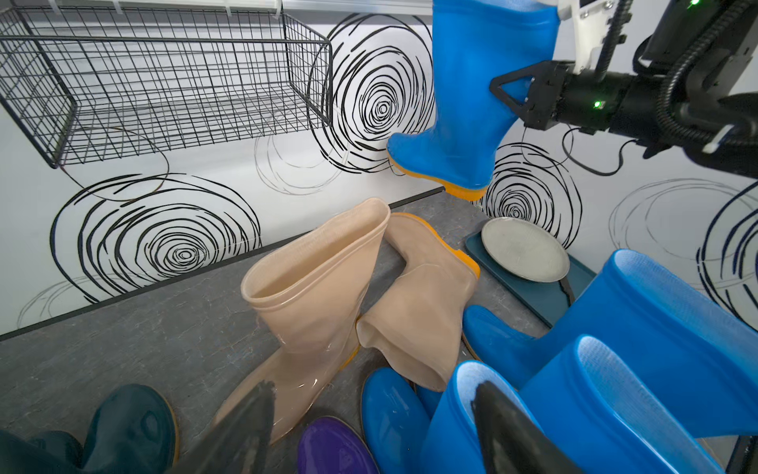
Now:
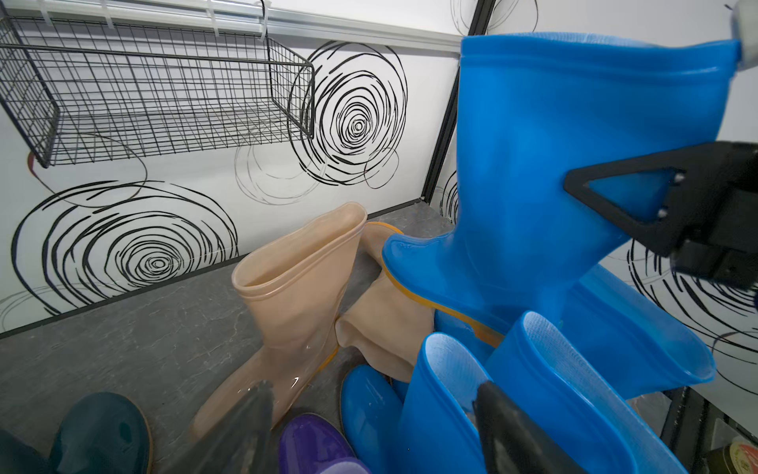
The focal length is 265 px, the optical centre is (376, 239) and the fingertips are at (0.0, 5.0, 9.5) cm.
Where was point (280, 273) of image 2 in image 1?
[294, 282]
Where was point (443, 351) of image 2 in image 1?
[476, 379]
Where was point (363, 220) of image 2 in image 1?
[385, 218]
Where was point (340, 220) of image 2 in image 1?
[361, 218]
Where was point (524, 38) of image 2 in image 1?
out of view
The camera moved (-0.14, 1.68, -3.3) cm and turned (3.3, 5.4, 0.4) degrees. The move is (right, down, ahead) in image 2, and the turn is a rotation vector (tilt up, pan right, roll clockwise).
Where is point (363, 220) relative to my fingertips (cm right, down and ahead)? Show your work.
Same point in image 1: (385, 218)
Lens distortion: small
With the camera's turn undone = (385, 218) rotated by (-3.3, -5.4, -0.4) degrees = (360, 233)
Disparity in y = 233 − 220 = 13 px
Pixels from centre = 233 − 239 = -6 px
Depth = (focal length × move down − pixels from centre × move ahead) / disparity = (265 × 1.68 − (-6) × (-3.3)) / 13 = (445.2 − 19.8) / 13 = 425.4 / 13 = 32.7 cm
Right of the camera ≈ -1.7 cm
Down from the camera ≈ -2.2 cm
Offset = (right, down, depth) − fingertips = (-1.7, -2.2, 32.7) − (0.0, 5.0, 9.5) = (-1.7, -7.2, 23.2) cm
Between the fingers? no
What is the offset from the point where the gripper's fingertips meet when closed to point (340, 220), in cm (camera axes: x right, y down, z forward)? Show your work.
Same point in image 1: (361, 218)
Lens distortion: small, but non-square pixels can throw off triangulation
Depth by eye ≈ 32.3 cm
Right of the camera = (x − centre x) × depth / focal length = (340 − 376) × 32.3 / 265 = -4.4 cm
Down from the camera = (y − centre y) × depth / focal length = (220 − 239) × 32.3 / 265 = -2.3 cm
Offset = (right, down, depth) − fingertips = (-4.4, -2.3, 32.3) − (0.0, 5.0, 9.5) = (-4.4, -7.3, 22.8) cm
Between the fingers? no
